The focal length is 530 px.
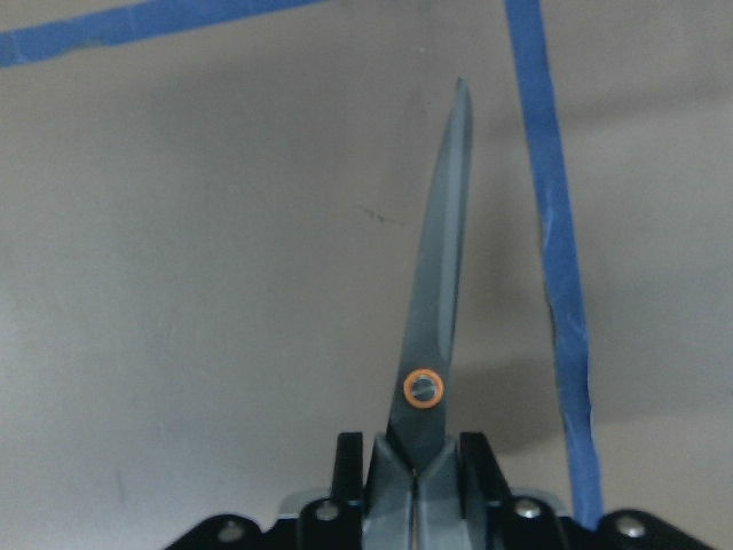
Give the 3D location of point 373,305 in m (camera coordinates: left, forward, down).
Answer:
(-0.001, 0.170, 0.010)

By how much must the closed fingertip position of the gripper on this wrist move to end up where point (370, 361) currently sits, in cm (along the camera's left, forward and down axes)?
(1.2, 1.2, -3.0)

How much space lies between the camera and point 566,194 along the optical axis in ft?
0.53

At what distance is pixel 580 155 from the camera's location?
161 mm

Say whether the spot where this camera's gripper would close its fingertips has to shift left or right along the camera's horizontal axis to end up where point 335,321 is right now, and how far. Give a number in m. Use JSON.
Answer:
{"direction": "left", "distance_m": 0.024}

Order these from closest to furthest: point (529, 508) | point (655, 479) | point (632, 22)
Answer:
1. point (529, 508)
2. point (632, 22)
3. point (655, 479)

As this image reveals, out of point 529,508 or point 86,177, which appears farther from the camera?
point 86,177

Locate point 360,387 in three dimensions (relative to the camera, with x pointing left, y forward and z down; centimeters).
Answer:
(0.4, 17.4, 3.7)

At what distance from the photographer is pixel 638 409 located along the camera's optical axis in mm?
173

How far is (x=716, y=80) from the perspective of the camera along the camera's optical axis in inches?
6.17

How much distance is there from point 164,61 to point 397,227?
0.09 m

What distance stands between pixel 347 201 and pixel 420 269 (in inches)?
1.35

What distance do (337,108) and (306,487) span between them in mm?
125

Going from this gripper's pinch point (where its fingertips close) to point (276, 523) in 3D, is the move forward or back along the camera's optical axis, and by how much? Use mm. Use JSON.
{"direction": "back", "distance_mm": 44}

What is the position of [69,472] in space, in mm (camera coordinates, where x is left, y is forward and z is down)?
(104, 182, 68)

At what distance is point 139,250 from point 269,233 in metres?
0.04

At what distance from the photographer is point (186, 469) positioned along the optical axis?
0.18 meters

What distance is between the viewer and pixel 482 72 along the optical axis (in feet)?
0.52

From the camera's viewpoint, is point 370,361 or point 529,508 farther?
point 370,361

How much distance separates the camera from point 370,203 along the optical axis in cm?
16.5

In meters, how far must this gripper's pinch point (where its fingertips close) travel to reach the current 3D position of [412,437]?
0.02

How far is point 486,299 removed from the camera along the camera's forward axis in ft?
0.55

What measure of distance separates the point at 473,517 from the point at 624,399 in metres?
0.07

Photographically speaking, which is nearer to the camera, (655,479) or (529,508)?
(529,508)

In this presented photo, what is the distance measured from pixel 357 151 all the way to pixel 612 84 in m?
0.08

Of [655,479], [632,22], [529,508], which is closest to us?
[529,508]

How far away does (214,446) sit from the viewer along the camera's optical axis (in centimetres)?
17.9
